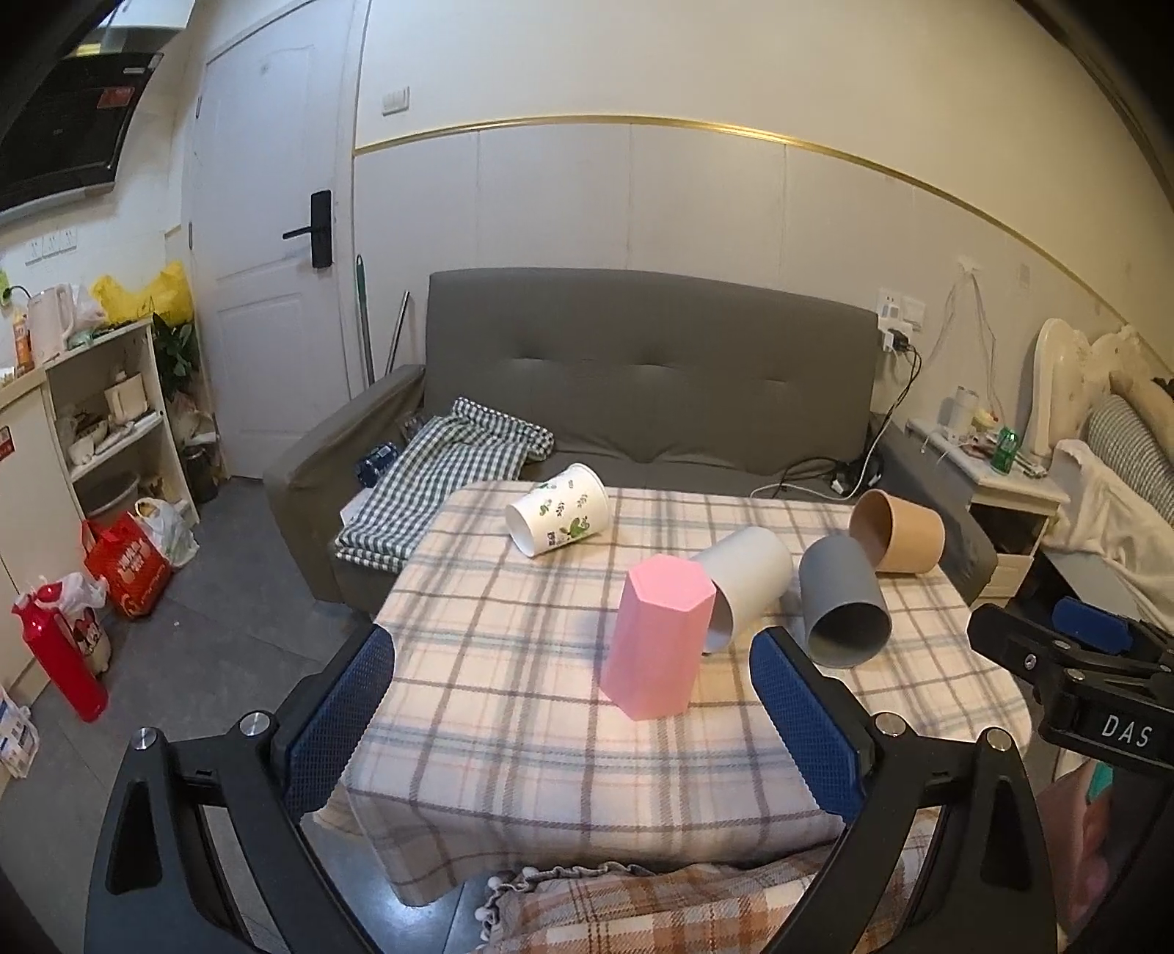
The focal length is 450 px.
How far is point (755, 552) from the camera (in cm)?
32.7
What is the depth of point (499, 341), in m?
1.061
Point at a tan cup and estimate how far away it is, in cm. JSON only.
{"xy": [902, 538], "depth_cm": 35.6}
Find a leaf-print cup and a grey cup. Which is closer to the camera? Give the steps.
Leaf-print cup: pixel (569, 508), depth ≈ 40.9 cm
Grey cup: pixel (833, 624), depth ≈ 33.6 cm
Compare the depths: 33.6 < 40.9
Closer to the camera: grey cup
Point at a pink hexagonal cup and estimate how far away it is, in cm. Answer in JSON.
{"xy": [666, 604], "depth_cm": 23.6}
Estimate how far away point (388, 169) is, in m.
0.952
